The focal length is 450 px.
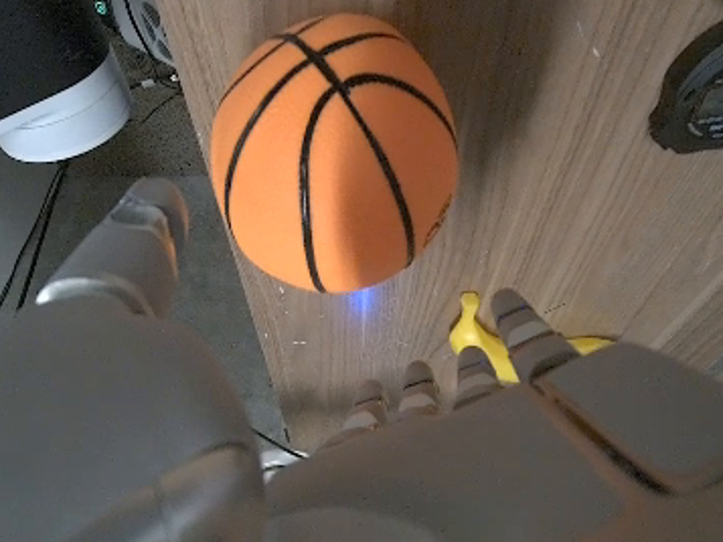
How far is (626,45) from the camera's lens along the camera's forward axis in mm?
247

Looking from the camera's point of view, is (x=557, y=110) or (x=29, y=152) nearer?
(x=557, y=110)

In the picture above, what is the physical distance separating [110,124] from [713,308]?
617 mm

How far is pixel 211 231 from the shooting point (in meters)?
1.328

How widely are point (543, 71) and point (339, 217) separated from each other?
0.150 meters

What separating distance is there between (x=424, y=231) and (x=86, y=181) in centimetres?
160.4

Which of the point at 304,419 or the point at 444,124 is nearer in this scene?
the point at 444,124

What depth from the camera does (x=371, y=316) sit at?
423 millimetres

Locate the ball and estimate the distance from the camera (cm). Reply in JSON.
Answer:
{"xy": [335, 148], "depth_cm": 17.3}

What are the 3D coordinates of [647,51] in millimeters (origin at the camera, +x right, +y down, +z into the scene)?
(144, -101, 249)

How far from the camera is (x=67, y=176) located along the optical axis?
4.795 feet

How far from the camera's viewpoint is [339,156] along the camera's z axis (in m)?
0.174

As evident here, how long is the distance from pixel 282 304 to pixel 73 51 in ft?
1.012

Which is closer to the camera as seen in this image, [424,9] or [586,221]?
[424,9]

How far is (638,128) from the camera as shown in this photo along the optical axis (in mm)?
281

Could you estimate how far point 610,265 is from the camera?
36.8cm

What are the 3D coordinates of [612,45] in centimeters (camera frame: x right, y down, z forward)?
(12.5, -10.3, 24.7)

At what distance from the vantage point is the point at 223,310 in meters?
1.186
